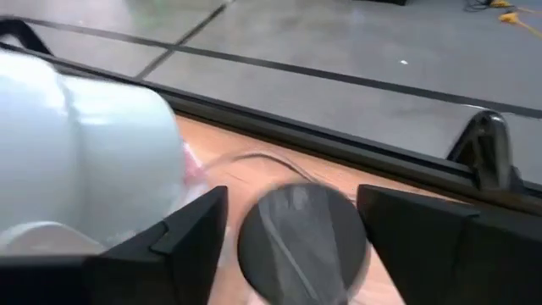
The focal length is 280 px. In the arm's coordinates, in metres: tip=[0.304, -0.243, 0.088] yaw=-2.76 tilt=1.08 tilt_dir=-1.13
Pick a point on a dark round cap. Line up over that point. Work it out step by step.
Dark round cap: pixel (302, 241)
Where the gripper would land: (296, 198)
Offset right in the image: about 0.001 m
Offset up in the image: about -0.019 m
Image right, in the arm's axes = (cos(yaw), sin(yaw)) = (cos(-2.76), sin(-2.76)) = (-0.928, -0.372)
Image up, in the arm's axes = (-sin(yaw), cos(yaw)) = (0.372, -0.928)
Move = offset right * image right + offset up * image up = 0.001 * (-0.928, -0.372) + (-0.019) * (0.372, -0.928) = (-0.008, 0.017) m
Target = tip + move = (0.304, -0.243) + (-0.008, 0.017) = (0.296, -0.226) m
Distance to move = sqrt((-0.008)^2 + 0.017^2) = 0.019 m
Lined up before moving (within 0.02 m)? 0.019 < 0.02, so yes
